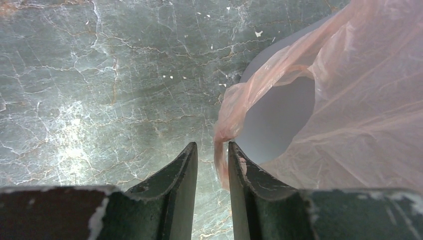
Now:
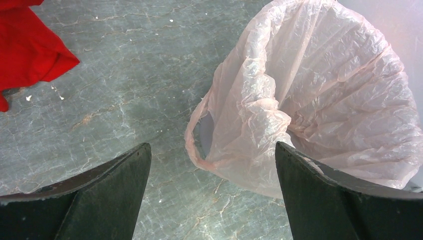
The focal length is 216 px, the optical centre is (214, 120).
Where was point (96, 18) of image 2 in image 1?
out of view
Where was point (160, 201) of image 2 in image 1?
hidden
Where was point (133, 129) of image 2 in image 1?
[116, 61]
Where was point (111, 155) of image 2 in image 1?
[61, 106]
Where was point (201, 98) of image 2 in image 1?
[257, 30]
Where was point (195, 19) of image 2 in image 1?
out of view
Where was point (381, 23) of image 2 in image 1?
out of view
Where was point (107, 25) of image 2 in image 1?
out of view
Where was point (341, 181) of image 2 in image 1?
on the gripper
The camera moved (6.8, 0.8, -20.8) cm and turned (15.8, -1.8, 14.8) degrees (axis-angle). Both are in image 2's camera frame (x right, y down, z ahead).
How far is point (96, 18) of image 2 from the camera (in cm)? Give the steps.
Same point in image 1: out of view, so can't triangulate
Estimated depth: about 44.4 cm
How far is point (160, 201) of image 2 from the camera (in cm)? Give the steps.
Same point in image 1: hidden, so can't triangulate
Estimated depth: about 39.6 cm
